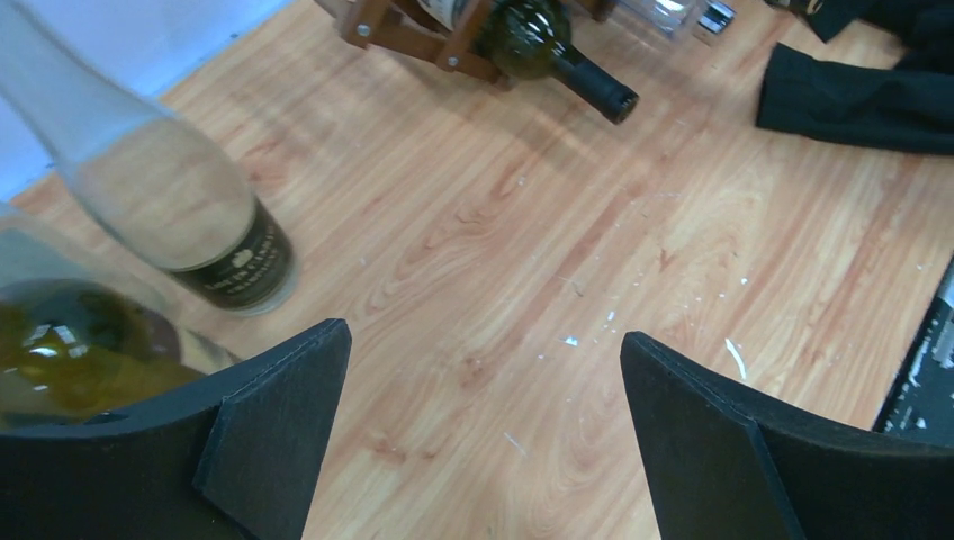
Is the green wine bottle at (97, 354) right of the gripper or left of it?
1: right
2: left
2

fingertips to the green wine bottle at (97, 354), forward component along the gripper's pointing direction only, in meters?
0.017 metres.

